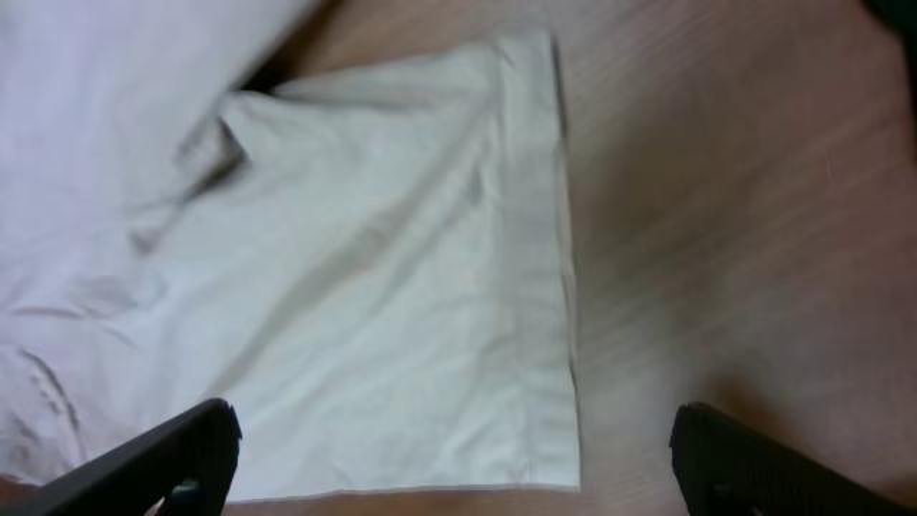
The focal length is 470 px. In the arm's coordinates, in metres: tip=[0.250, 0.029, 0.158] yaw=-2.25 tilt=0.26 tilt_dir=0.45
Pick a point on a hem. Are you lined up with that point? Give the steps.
Hem: at (538, 258)
Going straight down, the gripper lands at: (529, 225)
Offset right in the picture ≈ 0.005 m
Offset up in the picture ≈ -0.019 m
Picture right, in the arm's axes = (cos(yaw), sin(yaw)) = (cos(-2.25), sin(-2.25)) = (-0.628, -0.778)
Picture up, in the arm's axes = (-sin(yaw), cos(yaw)) = (0.778, -0.628)
Move = offset right × picture right + offset up × picture up = 0.005 × (-0.628, -0.778) + (-0.019) × (0.778, -0.628) = (-0.018, 0.008) m
Target = tip + move = (0.250, 0.029) + (-0.018, 0.008) = (0.232, 0.037) m
Length of the move = √((-0.018)² + 0.008²) = 0.01970 m
Lined up (within 0.02 m)? 0.01970 < 0.02, so yes
